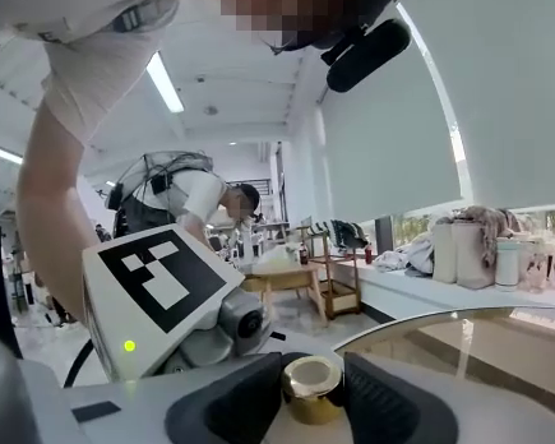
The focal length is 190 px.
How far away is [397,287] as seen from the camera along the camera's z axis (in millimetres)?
932

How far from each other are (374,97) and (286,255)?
161.8cm

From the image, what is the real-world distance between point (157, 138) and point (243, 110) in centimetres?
180.2

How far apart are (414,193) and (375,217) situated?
19.34 inches

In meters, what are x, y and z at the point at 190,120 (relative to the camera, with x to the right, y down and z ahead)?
(-1.602, -1.870, 3.388)

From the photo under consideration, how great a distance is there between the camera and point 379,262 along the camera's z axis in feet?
3.756

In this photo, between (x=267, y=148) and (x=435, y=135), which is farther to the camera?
(x=267, y=148)

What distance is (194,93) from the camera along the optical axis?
8.981ft

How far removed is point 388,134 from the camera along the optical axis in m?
1.250

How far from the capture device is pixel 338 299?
4.602 ft

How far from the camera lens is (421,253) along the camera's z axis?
74.0 cm

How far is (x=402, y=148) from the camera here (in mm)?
1115

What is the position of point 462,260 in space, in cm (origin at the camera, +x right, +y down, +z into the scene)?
(67.5, 11.6, 50.4)

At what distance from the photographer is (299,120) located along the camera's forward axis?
3071 mm

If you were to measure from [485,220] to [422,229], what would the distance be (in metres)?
0.892

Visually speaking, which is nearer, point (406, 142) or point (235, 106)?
point (406, 142)

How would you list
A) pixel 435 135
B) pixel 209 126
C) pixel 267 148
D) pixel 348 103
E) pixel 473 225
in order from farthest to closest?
pixel 267 148, pixel 209 126, pixel 348 103, pixel 435 135, pixel 473 225

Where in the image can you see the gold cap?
(314, 385)
